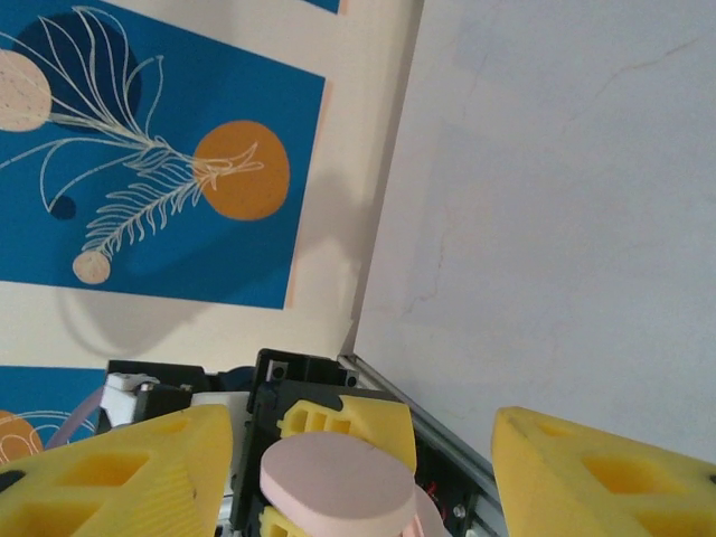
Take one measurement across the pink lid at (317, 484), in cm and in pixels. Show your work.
Real span ≈ 5.1 cm
Opposite edges: (260, 484), (415, 484)
Span in pixels = 415 - 260 = 155 px
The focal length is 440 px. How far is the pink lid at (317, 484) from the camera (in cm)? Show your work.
Depth = focal length · real span / span in pixels = 440 · 5.1 / 155 = 14.5 cm
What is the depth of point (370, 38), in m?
0.785
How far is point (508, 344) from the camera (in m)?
0.477
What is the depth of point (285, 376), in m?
0.236
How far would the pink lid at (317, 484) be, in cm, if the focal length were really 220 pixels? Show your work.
Depth = focal length · real span / span in pixels = 220 · 5.1 / 155 = 7.2 cm
